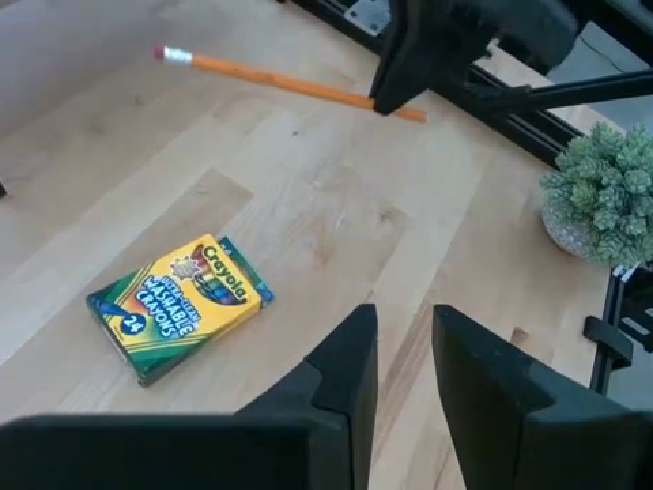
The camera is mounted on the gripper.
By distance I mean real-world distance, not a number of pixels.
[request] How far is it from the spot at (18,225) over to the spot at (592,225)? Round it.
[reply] Around 49 cm.
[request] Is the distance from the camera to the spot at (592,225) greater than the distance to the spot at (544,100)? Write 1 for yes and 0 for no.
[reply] 0
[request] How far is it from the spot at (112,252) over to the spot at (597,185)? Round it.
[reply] Around 44 cm.
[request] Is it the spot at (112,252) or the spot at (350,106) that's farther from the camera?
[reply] The spot at (350,106).
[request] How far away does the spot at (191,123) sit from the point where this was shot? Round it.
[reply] Around 44 cm.
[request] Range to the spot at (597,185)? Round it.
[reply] Around 40 cm.
